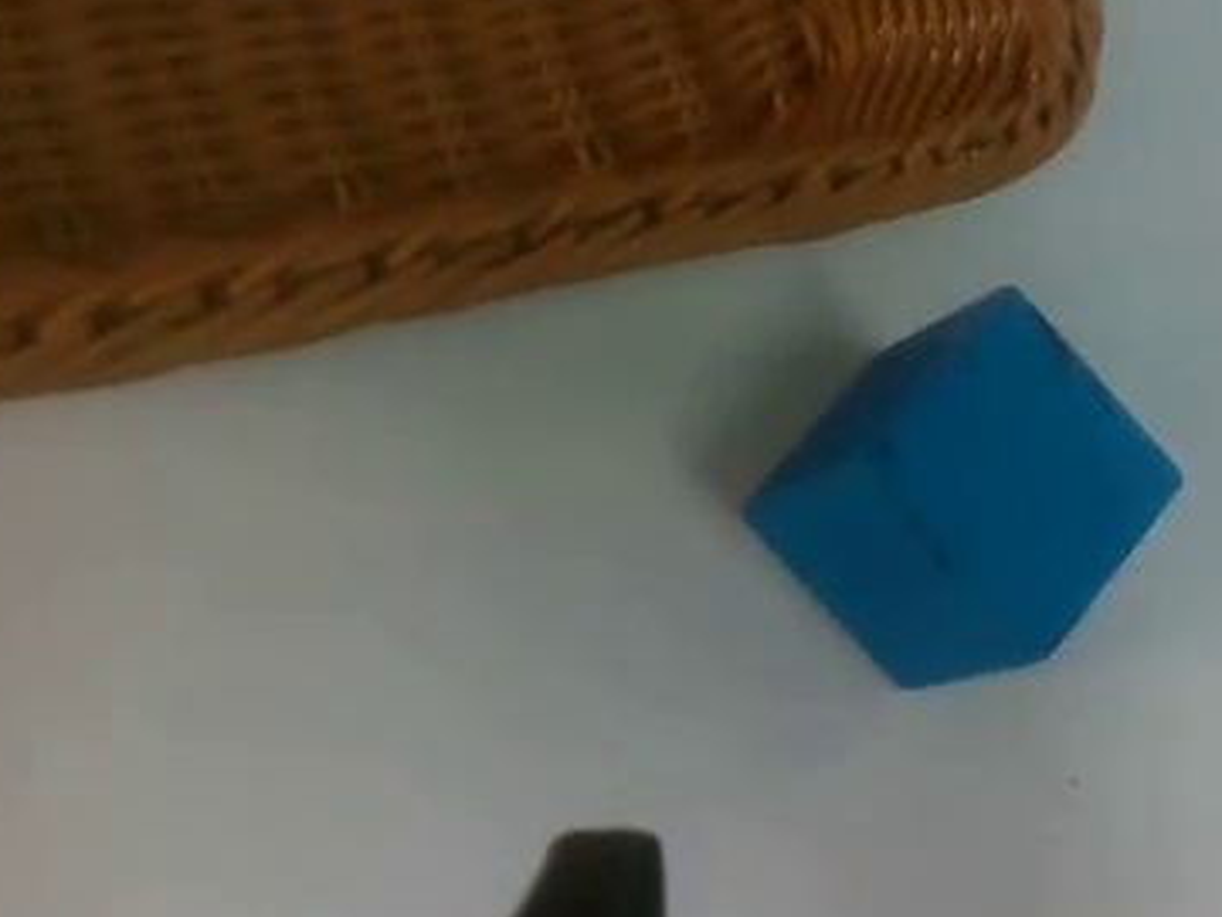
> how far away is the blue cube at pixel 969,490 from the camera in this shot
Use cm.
The blue cube at pixel 969,490 sits about 36 centimeters away.
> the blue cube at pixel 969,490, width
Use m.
roughly 0.07 meters
